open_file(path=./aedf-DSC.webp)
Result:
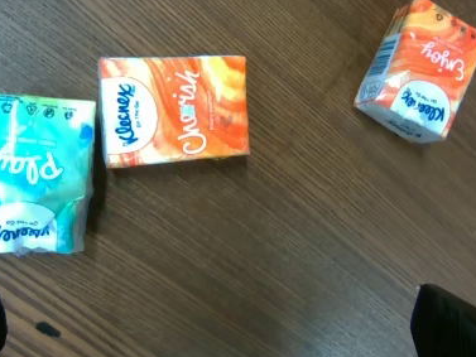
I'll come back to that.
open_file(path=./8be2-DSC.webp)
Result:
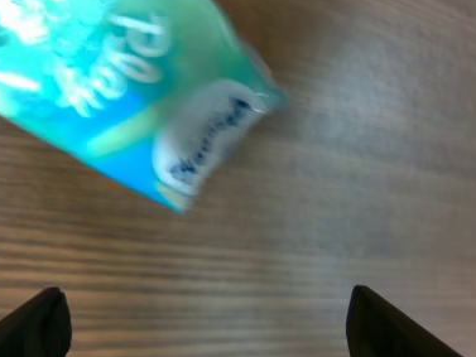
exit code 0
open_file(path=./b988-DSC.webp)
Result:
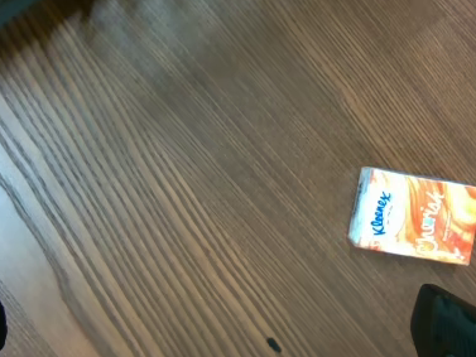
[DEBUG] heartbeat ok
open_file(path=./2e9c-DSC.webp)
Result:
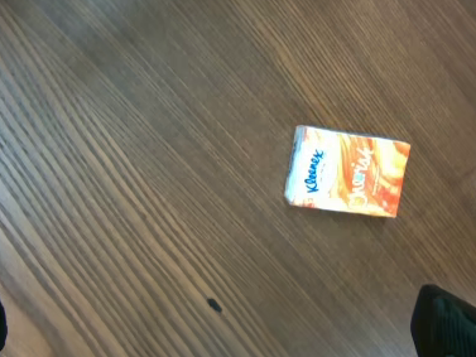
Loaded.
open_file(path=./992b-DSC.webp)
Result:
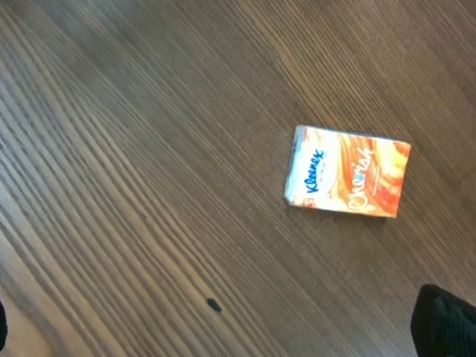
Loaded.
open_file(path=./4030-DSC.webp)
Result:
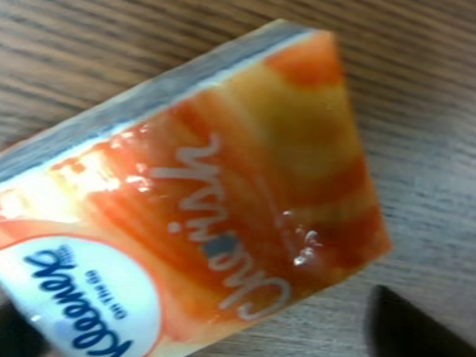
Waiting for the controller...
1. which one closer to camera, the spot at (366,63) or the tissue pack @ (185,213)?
The tissue pack @ (185,213), it seems.
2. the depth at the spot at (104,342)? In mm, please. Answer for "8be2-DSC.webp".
159 mm.
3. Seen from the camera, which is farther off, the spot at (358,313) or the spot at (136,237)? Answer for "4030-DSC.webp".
It's the spot at (358,313).
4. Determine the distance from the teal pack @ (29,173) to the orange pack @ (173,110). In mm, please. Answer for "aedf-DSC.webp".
Approximately 70 mm.
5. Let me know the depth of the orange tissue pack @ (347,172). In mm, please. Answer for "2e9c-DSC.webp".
It's 269 mm away.
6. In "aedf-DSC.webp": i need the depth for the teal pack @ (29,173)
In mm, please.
I'd say 167 mm.
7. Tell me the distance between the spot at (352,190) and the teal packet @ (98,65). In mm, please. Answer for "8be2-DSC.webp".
Roughly 124 mm in a straight line.
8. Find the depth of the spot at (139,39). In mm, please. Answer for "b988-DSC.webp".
287 mm.
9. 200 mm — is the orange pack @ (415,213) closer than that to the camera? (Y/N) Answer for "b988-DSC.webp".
N
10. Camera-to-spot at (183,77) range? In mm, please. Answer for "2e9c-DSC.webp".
It's roughly 276 mm from the lens.
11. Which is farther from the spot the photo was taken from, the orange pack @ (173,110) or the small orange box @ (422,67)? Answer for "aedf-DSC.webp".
It's the small orange box.
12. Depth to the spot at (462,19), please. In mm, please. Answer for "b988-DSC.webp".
The depth is 297 mm.
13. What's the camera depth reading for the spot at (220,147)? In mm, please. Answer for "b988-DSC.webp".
Its depth is about 291 mm.
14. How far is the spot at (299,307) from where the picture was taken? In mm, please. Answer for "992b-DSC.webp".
306 mm.
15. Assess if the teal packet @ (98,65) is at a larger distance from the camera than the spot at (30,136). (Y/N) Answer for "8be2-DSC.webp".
N
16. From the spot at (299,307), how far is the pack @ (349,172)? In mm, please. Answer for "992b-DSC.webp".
That's roughly 108 mm.
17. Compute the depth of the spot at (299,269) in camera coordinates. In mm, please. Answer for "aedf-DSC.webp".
254 mm.
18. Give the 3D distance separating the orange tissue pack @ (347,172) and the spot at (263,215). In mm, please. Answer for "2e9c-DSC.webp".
66 mm or so.
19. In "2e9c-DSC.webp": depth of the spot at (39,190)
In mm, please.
Its depth is about 269 mm.
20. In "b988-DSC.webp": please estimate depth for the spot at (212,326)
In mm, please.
Roughly 292 mm from the viewpoint.
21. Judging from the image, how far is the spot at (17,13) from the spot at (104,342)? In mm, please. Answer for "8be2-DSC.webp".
That's roughly 128 mm.
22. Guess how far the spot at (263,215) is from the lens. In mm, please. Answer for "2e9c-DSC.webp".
Roughly 294 mm.
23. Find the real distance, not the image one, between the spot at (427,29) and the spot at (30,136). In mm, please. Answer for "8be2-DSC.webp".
My estimate is 146 mm.
